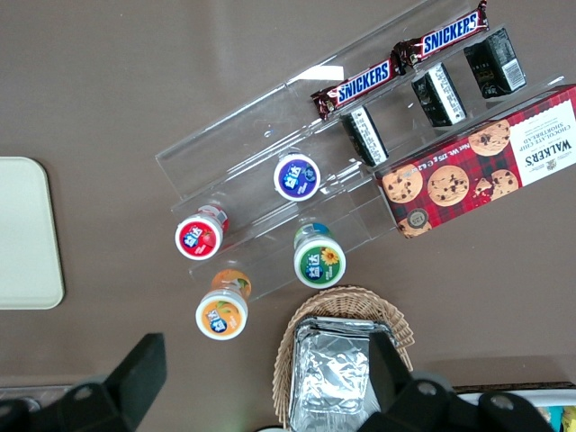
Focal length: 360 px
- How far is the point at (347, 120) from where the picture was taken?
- I'd estimate 43.1 centimetres.
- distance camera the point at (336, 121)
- Its depth is about 52.9 centimetres.
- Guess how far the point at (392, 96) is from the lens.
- 55.0 centimetres or so.
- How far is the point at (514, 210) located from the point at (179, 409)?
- roughly 68.7 centimetres
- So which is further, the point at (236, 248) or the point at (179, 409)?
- I'd go with the point at (179, 409).
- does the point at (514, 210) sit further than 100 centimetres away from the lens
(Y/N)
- N
